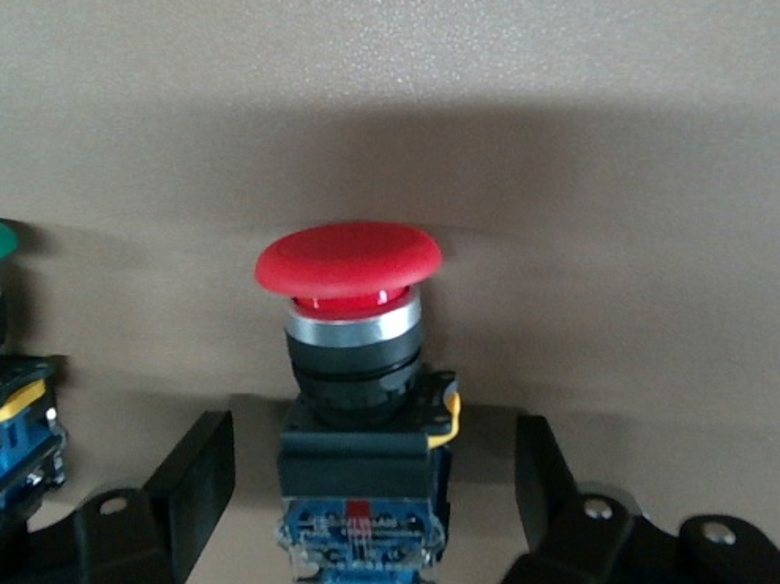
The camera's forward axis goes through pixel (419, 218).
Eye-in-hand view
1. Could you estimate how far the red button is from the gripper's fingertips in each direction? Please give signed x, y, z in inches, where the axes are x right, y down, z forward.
[-0.1, -2.0, -1.6]
